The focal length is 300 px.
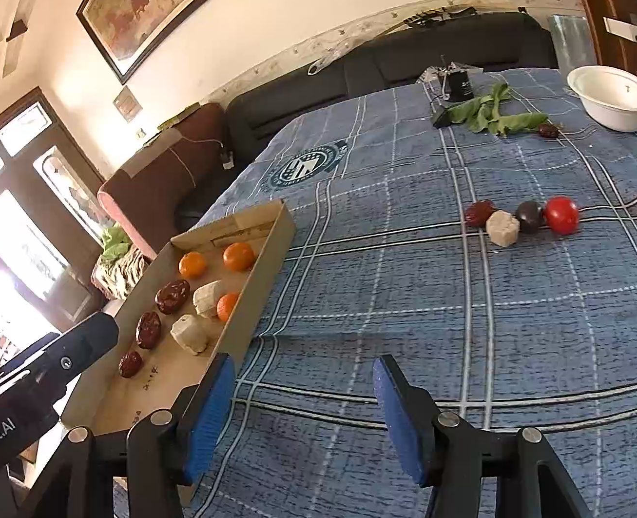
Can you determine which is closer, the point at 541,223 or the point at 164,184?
the point at 541,223

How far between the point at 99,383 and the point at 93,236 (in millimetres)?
3302

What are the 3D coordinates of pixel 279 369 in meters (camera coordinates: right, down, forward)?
(-0.028, 0.081, 0.207)

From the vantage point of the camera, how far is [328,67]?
1224 mm

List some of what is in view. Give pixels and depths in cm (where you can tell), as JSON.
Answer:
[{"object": "pale chunk", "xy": [502, 228], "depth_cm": 19.3}, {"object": "date", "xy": [479, 212], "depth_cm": 21.8}, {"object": "red tomato", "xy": [561, 214]}, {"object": "white bowl", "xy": [615, 97]}, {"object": "dark plum", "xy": [529, 216], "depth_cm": 19.0}, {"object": "cardboard tray", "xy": [276, 257], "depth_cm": 28.6}]

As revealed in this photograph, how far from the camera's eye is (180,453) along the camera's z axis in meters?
0.056

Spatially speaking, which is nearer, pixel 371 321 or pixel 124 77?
pixel 371 321

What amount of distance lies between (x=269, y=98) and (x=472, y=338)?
1616 mm

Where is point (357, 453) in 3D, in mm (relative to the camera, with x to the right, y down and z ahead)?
(23, 107, 140)

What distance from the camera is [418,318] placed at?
19.1 cm

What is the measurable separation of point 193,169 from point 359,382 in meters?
1.704

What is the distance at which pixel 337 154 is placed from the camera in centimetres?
45.7

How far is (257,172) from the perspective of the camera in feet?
1.763

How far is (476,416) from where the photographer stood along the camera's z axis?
0.416 ft

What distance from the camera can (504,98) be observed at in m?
0.371

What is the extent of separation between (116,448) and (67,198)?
3.629 metres

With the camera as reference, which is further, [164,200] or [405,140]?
[164,200]

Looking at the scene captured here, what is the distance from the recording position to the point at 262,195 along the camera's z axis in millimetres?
462
